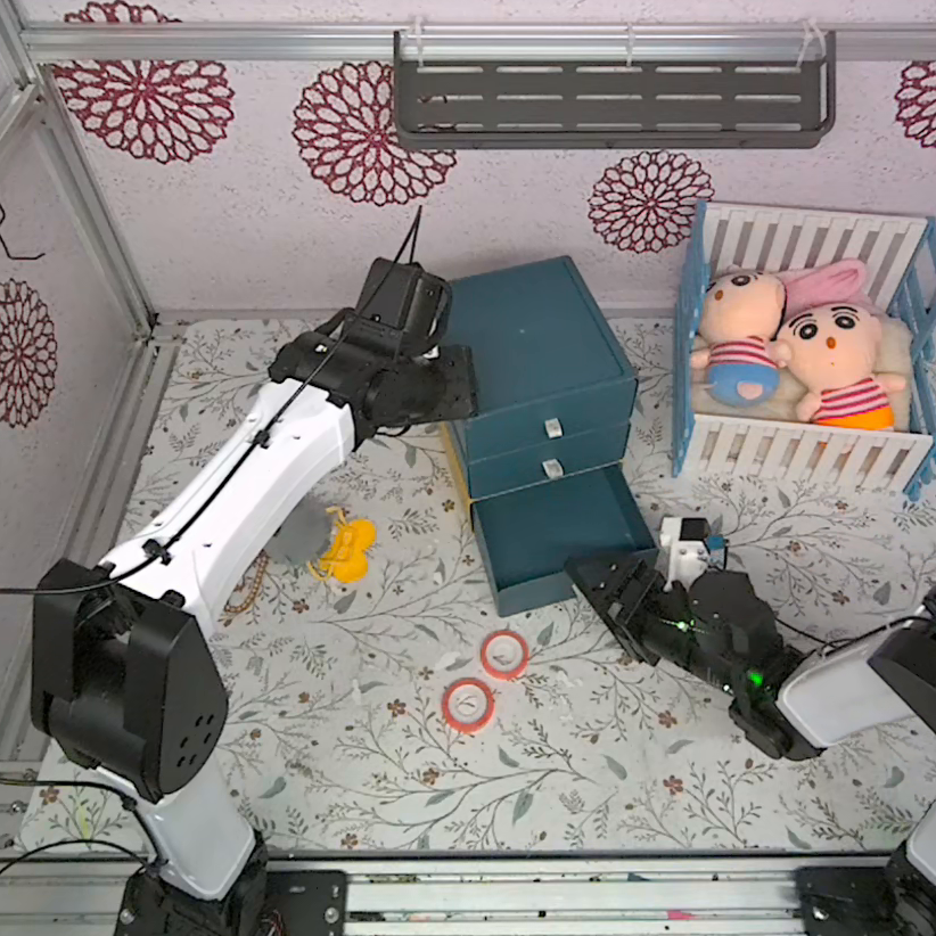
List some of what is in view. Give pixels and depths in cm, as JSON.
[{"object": "teal drawer cabinet", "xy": [540, 464], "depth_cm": 94.0}, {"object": "grey plush keychain", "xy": [304, 538], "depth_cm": 94.5}, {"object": "plush doll striped shirt", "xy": [832, 351], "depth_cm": 99.8}, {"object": "plush doll blue outfit", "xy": [741, 311], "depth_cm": 104.6}, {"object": "white blue toy crib", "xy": [904, 257], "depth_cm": 109.0}, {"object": "yellow flower toy", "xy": [347, 559], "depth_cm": 98.9}]
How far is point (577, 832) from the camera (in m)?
0.804
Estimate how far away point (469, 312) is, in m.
0.932
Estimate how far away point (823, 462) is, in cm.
102.5
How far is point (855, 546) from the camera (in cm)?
100.4
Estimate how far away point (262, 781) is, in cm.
83.5
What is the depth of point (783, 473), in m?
1.055
